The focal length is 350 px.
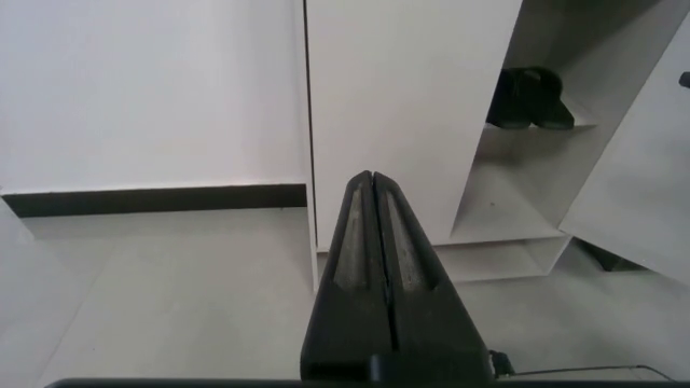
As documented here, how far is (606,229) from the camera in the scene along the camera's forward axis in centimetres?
38.3

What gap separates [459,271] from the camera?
42.5 centimetres

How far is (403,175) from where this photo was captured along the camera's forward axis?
32.0cm

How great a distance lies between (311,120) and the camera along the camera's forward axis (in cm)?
27.3

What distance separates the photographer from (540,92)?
1.200 feet

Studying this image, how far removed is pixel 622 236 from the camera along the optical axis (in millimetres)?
379

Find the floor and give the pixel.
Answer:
(162, 291)

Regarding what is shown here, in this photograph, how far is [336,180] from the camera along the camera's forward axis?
31.6cm
